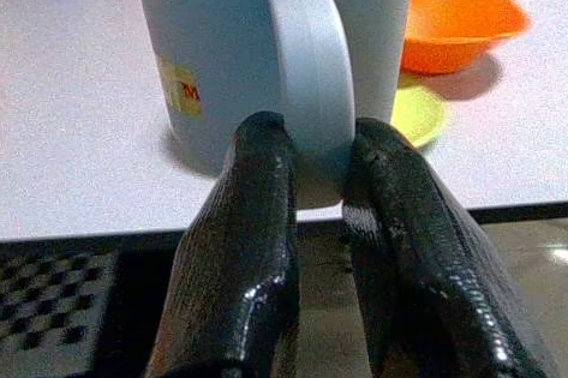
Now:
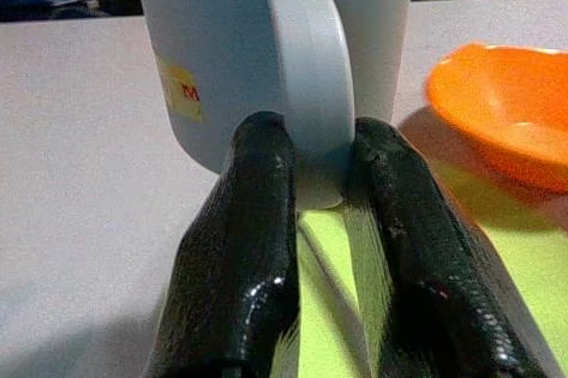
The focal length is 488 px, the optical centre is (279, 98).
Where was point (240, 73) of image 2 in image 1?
moved
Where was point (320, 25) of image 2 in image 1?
moved
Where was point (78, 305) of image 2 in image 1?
[115, 131]
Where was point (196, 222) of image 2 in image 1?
on the gripper
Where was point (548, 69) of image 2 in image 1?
[441, 1]
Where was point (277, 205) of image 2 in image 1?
on the gripper
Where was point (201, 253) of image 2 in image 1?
on the gripper
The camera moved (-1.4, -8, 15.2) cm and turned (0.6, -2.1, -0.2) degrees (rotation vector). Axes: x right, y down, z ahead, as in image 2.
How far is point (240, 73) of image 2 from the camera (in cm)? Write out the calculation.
Match in image 1: it moved, so can't triangulate
Estimated depth ≈ 12.0 cm
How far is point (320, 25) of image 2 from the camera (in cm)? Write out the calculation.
Match in image 1: it moved, so can't triangulate
Estimated depth ≈ 8.8 cm
